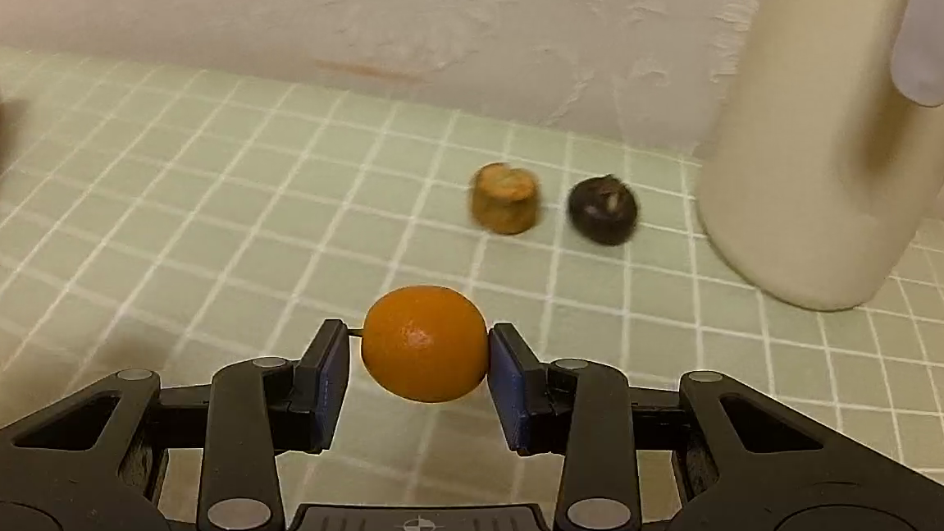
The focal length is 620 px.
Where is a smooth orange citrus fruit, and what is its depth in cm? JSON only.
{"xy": [421, 335], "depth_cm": 13.1}
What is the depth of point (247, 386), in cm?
8.9
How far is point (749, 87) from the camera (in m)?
0.271
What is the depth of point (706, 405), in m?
0.080
